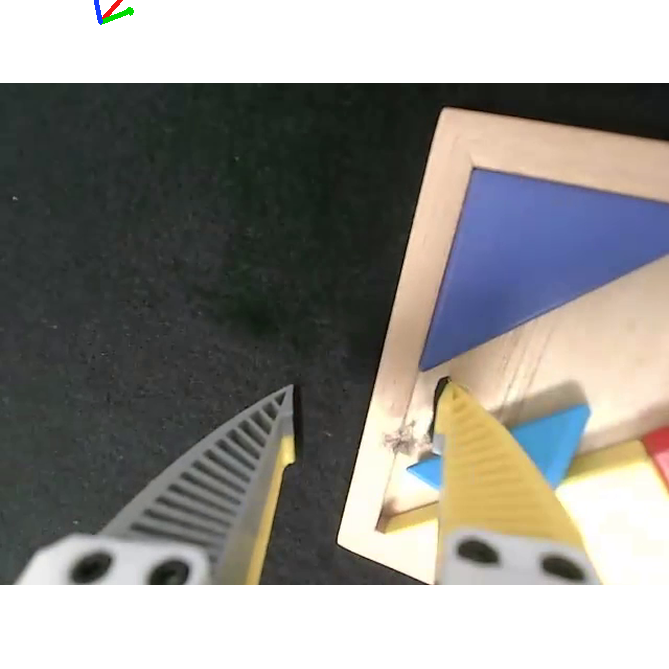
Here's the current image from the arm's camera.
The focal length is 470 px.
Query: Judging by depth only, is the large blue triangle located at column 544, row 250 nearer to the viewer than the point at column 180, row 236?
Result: Yes
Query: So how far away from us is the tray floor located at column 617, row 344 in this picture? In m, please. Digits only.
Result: 0.11
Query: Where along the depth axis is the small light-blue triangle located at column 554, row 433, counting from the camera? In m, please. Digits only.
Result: 0.11
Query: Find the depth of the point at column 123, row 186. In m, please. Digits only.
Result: 0.14
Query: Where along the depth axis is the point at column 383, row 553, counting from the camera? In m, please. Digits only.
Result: 0.14
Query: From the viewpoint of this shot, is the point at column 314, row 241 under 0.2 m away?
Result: Yes
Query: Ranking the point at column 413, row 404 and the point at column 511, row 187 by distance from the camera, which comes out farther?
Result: point at column 413, row 404
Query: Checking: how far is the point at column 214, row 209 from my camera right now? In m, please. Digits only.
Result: 0.13
